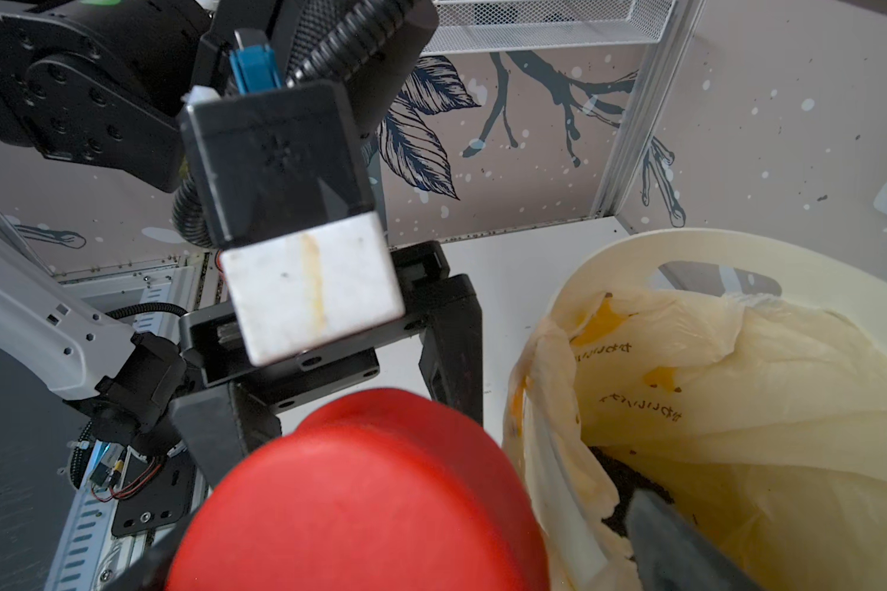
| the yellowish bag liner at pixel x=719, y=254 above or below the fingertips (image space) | above |
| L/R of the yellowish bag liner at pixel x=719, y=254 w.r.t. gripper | right |
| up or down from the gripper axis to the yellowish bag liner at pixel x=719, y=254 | down |
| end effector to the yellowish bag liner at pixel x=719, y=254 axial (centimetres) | 20.5 |
